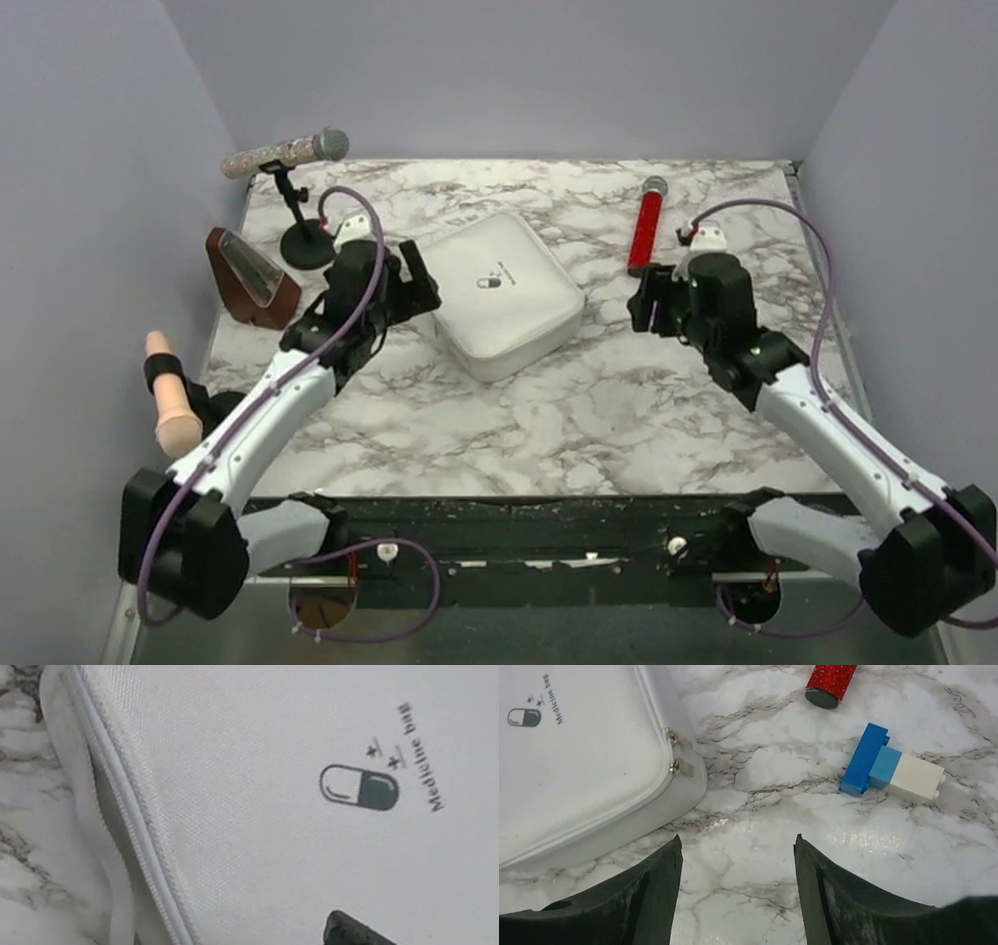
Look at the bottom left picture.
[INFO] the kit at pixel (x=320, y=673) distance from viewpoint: 26.3 centimeters
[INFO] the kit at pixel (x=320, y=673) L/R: right
